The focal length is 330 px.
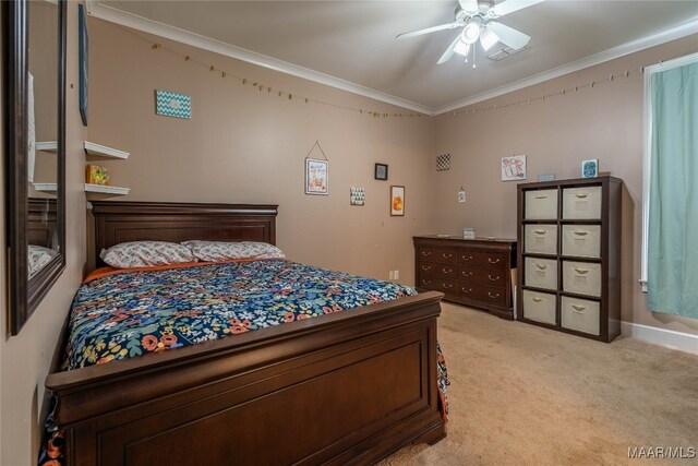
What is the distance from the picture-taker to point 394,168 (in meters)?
4.63

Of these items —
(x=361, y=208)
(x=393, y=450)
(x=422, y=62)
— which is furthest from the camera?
(x=361, y=208)

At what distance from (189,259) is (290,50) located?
7.28ft

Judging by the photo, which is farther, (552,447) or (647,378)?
(647,378)

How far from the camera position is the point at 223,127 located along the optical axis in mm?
3275

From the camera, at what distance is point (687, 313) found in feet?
9.11

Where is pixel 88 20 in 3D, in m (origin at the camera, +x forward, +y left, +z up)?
(2.65, 2.06, 1.68)

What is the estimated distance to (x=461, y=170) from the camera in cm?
467

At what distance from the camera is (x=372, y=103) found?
4.38 meters

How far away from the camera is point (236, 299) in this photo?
1.43 metres

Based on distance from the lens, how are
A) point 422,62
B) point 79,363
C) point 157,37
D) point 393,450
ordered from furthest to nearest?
point 422,62
point 157,37
point 393,450
point 79,363

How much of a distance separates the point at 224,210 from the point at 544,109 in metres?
3.66

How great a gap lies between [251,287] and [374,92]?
3.45 meters

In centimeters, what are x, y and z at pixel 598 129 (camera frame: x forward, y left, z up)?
(336, -251, 104)

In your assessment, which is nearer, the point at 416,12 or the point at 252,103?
the point at 416,12

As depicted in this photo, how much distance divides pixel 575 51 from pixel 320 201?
2.98 meters

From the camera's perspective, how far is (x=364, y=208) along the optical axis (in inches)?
171

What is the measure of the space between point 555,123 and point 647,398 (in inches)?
110

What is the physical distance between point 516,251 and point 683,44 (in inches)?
88.4

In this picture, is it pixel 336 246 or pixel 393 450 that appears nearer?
pixel 393 450

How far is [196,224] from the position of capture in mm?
3080

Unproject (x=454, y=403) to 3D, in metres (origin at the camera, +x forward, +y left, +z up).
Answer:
(2.03, -0.64, -1.03)

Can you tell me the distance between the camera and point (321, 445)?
1293mm
